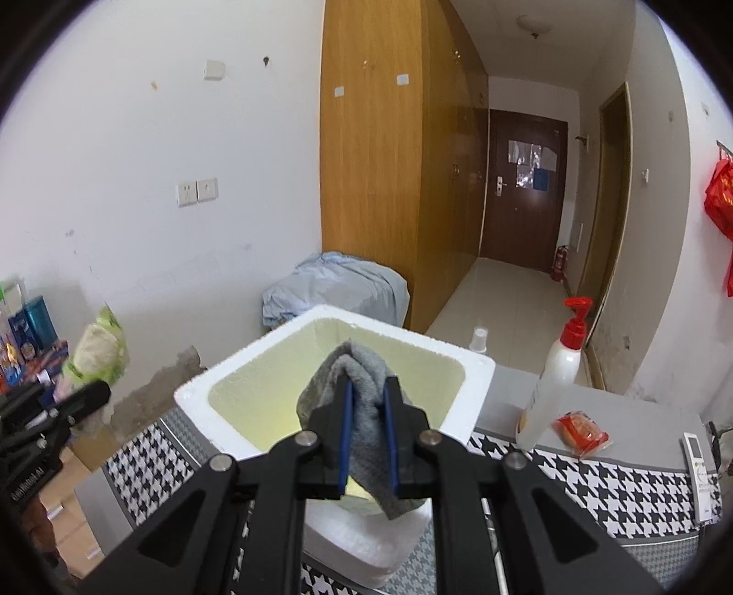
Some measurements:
Operator: Depth-wise, pixel (428,148) or pixel (555,156): which comes first?
1: pixel (428,148) 2: pixel (555,156)
Robot: 1
Operator: Depth reading at pixel (270,326)?
1: 0.37 m 2: 2.33 m 3: 1.26 m 4: 0.68 m
Robot: 3
Operator: How far off is pixel (295,205) from whoever took this picture?
1: 0.93 m 2: 1.34 m
Robot: 2
Operator: Distance from camera to pixel (565,180): does it exceed 6 m?
1: Yes 2: No
Robot: 2
Operator: Does pixel (324,96) fall at a range of less than 2.8 m from the camera?
1: No 2: Yes
Robot: 2
Operator: distance from camera to pixel (530,181)?
1: 12.00 m 2: 1.35 m 3: 5.80 m 4: 2.80 m
Robot: 4
